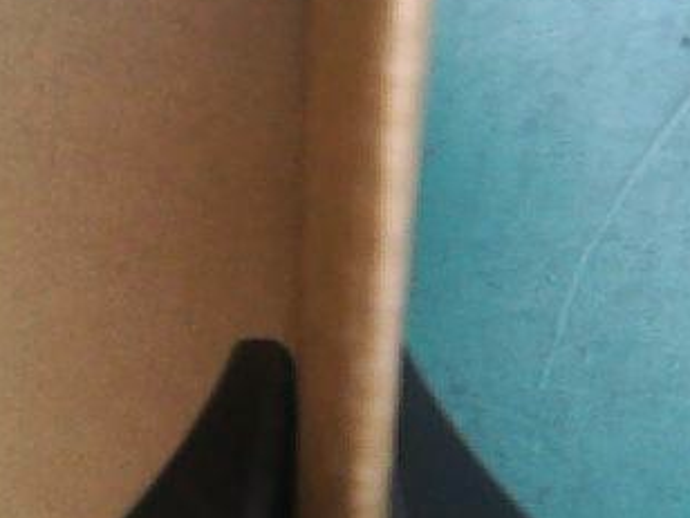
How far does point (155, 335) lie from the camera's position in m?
0.192

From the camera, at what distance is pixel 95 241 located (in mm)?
188

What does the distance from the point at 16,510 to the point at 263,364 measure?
110 mm

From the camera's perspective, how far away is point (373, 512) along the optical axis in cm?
8.7

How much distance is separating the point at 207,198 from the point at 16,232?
34 mm

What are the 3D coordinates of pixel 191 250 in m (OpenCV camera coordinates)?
(-0.026, -0.001, 0.187)

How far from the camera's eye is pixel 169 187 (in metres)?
0.185

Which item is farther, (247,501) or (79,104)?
(79,104)

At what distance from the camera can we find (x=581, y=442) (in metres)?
0.207

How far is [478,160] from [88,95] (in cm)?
6.8

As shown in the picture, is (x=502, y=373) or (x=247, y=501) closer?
(x=247, y=501)

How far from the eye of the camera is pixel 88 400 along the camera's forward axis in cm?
19.7

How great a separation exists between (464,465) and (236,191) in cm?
9.7

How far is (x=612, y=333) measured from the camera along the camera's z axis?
20.2cm

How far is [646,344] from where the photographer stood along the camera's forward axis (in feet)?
0.664

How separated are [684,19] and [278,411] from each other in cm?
11.9

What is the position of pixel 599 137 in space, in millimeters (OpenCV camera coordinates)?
(44, -21, 193)

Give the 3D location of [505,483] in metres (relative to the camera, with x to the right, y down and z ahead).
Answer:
(0.029, 0.040, 0.210)

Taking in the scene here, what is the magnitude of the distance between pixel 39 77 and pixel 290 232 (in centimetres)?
4.9

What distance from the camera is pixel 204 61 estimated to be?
17.9cm
